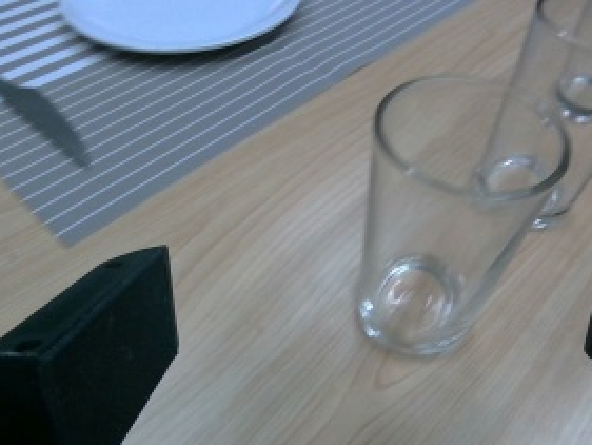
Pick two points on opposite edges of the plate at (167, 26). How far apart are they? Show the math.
Real size ≈ 16.1 cm
Edge pixels: (70, 26), (277, 26)
Size in the image = 277 − 70 = 207 px
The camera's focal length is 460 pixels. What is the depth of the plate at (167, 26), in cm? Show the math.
Depth = focal length × real size / size in the image = 460 × 16.1 / 207 = 35.8 cm
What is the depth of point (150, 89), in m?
0.336
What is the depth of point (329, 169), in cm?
29.4
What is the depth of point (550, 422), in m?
0.203
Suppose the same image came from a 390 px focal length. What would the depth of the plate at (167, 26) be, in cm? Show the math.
Depth = focal length × real size / size in the image = 390 × 16.1 / 207 = 30.3 cm
